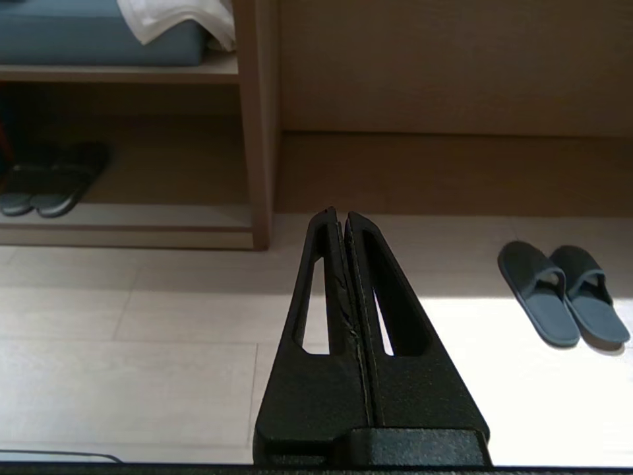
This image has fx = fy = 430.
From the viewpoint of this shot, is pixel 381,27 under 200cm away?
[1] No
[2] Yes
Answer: 2
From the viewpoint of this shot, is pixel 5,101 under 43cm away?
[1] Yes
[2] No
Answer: 2
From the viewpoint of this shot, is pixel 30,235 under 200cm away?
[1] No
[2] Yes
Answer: 2
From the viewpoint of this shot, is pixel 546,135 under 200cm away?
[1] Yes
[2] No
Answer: 1
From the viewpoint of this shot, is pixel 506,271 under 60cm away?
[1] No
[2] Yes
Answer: 1
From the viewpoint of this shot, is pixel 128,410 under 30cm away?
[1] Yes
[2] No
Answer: 2
